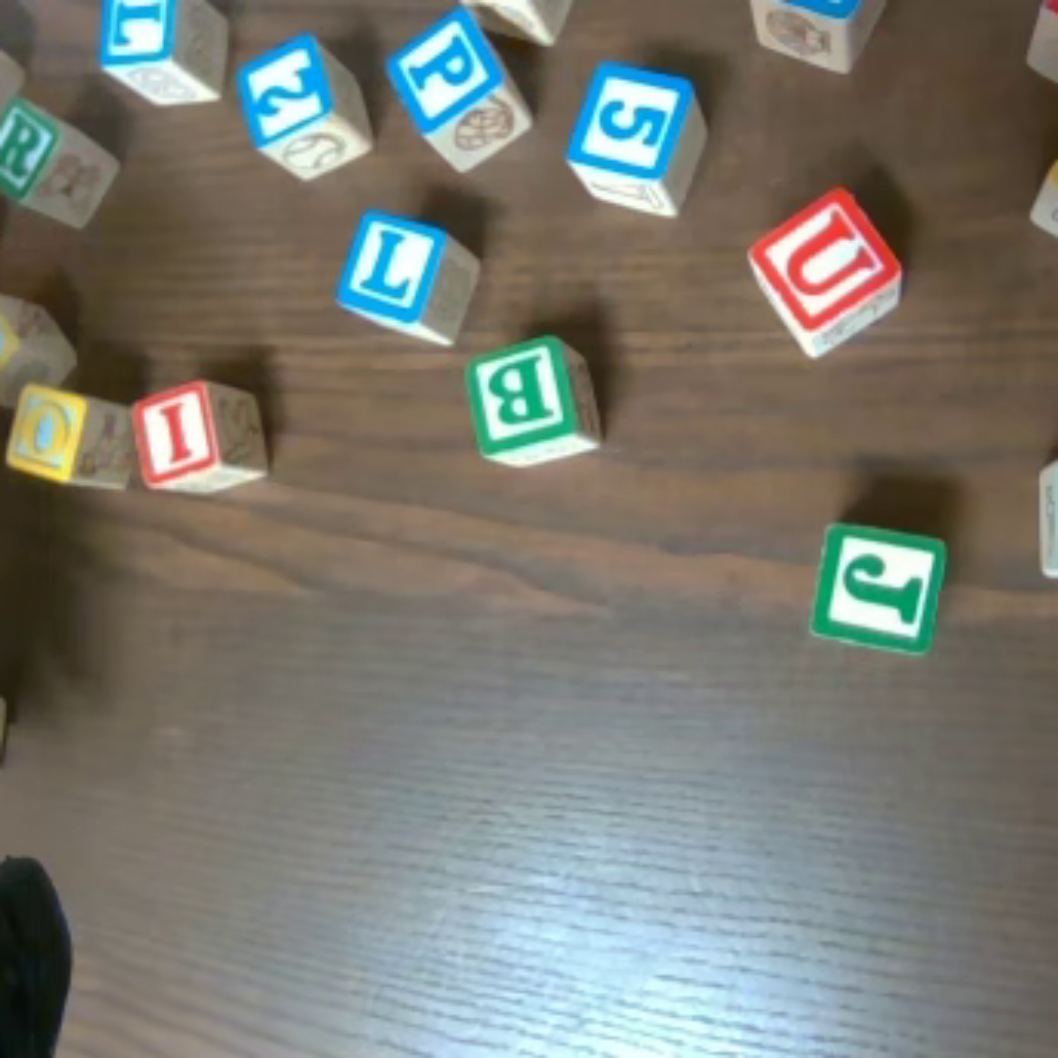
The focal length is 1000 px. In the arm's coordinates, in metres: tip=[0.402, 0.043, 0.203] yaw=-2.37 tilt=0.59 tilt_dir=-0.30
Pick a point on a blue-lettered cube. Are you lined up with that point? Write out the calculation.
Blue-lettered cube: at (410, 266)
Going straight down, the gripper lands at: (754, 724)
Gap right in the image ≈ -0.098 m
Gap up in the image ≈ 0.137 m
Image right, in the arm's axes = (cos(yaw), sin(yaw)) = (cos(-2.37), sin(-2.37)) = (-0.717, -0.697)
Image up, in the arm's axes = (-sin(yaw), cos(yaw)) = (0.697, -0.717)
Move = gap right * image right + gap up * image up = -0.098 * (-0.717, -0.697) + 0.137 * (0.697, -0.717) = (0.166, -0.030) m
New position = tip + move = (0.402, 0.043) + (0.166, -0.030) = (0.568, 0.013) m
Distance to move = sqrt(0.166^2 + (-0.030)^2) = 0.169 m
Lined up (within 0.02 m)? 0.169 >= 0.02, so no
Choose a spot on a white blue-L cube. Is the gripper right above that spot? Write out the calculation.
White blue-L cube: at (453, 78)
Going straight down, the gripper lands at: (754, 724)
Gap right in the image ≈ -0.084 m
Gap up in the image ≈ 0.193 m
Image right, in the arm's axes = (cos(yaw), sin(yaw)) = (cos(-2.37), sin(-2.37)) = (-0.717, -0.697)
Image up, in the arm's axes = (-sin(yaw), cos(yaw)) = (0.697, -0.717)
Move = gap right * image right + gap up * image up = -0.084 * (-0.717, -0.697) + 0.193 * (0.697, -0.717) = (0.195, -0.080) m
New position = tip + move = (0.402, 0.043) + (0.195, -0.080) = (0.597, -0.037) m
Distance to move = sqrt(0.195^2 + (-0.080)^2) = 0.211 m
Lined up (within 0.02 m)? 0.211 >= 0.02, so no
